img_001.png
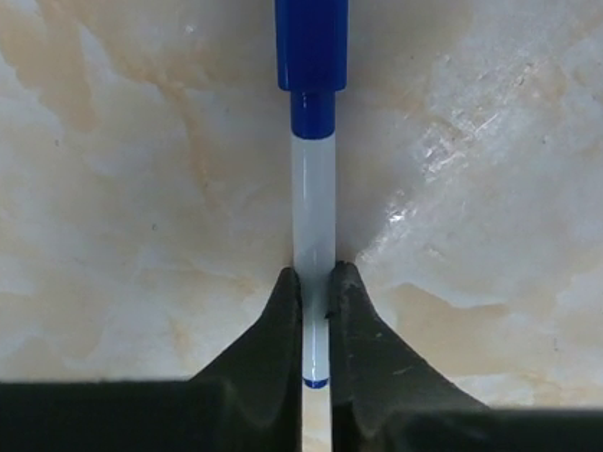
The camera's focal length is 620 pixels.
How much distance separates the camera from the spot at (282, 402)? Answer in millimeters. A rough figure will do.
about 75 mm
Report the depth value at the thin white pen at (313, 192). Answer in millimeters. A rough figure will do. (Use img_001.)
about 133 mm
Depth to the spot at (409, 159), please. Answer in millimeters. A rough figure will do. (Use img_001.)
about 136 mm
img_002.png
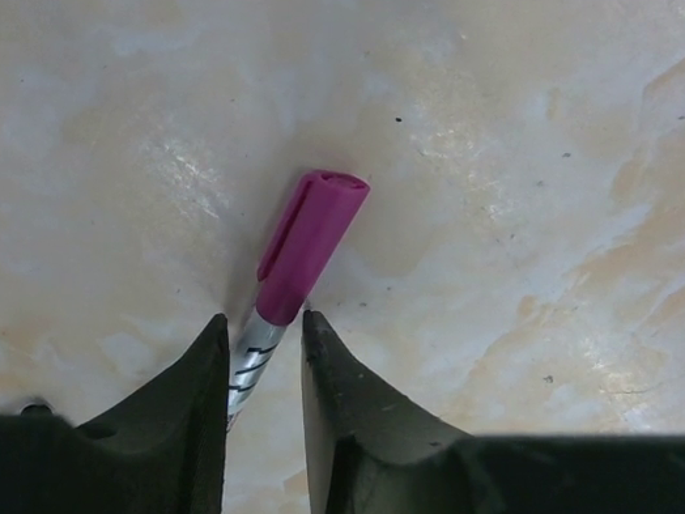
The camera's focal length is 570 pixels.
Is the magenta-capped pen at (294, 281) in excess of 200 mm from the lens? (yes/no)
no
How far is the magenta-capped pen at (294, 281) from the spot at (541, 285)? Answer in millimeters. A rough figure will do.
about 62 mm
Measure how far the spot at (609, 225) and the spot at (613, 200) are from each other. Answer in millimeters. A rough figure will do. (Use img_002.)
about 6 mm
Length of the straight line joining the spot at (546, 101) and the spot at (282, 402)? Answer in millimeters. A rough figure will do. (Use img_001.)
about 89 mm
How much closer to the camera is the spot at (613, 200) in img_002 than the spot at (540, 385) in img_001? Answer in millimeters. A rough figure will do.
34 mm
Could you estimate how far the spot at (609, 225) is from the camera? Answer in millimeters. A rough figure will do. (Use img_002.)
about 141 mm
